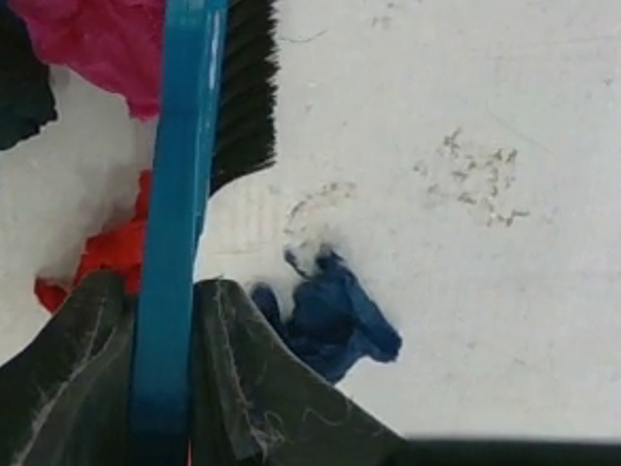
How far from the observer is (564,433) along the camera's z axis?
34.0 cm

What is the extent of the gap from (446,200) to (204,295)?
161 mm

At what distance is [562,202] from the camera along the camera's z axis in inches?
11.22

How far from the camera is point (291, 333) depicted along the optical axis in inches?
11.56

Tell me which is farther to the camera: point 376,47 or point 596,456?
point 376,47

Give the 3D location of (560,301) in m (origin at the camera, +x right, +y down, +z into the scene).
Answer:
(0.077, 0.021, 0.306)

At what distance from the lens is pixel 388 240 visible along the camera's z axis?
28.3 centimetres

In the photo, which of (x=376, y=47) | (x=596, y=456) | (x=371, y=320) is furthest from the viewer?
(x=371, y=320)

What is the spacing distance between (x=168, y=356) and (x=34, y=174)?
158mm

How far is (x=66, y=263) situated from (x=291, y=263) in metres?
0.07

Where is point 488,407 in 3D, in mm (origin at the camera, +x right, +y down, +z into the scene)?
(59, 59, 328)

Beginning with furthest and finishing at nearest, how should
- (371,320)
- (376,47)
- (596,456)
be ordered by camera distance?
1. (371,320)
2. (376,47)
3. (596,456)

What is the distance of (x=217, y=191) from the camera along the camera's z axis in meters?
0.26

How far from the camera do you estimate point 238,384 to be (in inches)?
3.77

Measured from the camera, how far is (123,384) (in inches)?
4.29

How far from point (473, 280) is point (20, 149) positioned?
0.14 meters

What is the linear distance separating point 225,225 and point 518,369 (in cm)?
11.5

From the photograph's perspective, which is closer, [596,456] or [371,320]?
[596,456]

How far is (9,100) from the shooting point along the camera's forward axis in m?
0.22

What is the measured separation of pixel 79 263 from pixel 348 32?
10.4cm

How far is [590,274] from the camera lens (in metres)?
0.30

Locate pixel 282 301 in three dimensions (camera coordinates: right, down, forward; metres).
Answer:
(-0.010, 0.021, 0.290)
